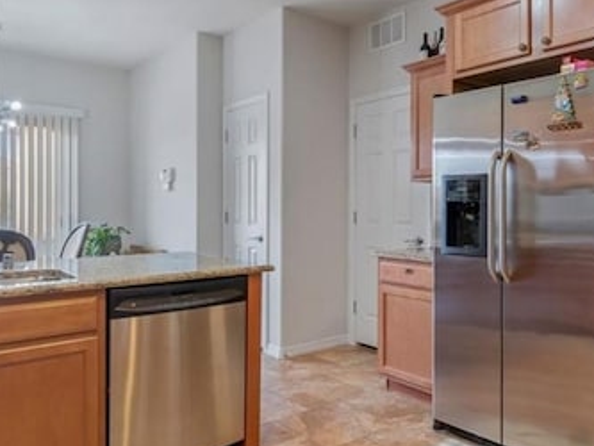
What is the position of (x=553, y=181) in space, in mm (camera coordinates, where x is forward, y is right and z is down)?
(2236, 1125, -184)

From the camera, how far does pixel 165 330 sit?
2276 mm

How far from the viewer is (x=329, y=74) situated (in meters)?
4.46

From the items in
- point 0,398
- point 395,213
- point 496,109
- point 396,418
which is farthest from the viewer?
point 395,213

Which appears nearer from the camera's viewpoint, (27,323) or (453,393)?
(27,323)

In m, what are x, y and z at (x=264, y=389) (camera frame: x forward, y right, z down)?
(3.53, -0.20, 1.09)

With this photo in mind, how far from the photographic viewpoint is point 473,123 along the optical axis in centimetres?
256

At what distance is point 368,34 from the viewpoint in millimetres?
4383

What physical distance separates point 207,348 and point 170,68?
3.78 metres

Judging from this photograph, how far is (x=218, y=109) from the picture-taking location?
5007mm

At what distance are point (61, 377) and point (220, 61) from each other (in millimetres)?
3633

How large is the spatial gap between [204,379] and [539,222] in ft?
5.40

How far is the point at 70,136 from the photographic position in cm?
597

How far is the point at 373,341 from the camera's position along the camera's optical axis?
4397mm

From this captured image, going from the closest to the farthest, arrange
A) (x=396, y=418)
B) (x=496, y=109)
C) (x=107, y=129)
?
(x=496, y=109) < (x=396, y=418) < (x=107, y=129)

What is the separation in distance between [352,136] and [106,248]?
2350 millimetres

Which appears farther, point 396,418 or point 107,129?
point 107,129

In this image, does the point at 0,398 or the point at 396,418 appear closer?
the point at 0,398

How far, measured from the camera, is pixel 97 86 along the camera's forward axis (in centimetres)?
613

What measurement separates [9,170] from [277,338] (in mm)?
3410

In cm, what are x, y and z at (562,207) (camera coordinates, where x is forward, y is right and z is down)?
(221, 115, -7)

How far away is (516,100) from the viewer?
2.37m

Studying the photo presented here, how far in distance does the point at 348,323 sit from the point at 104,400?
2730 mm
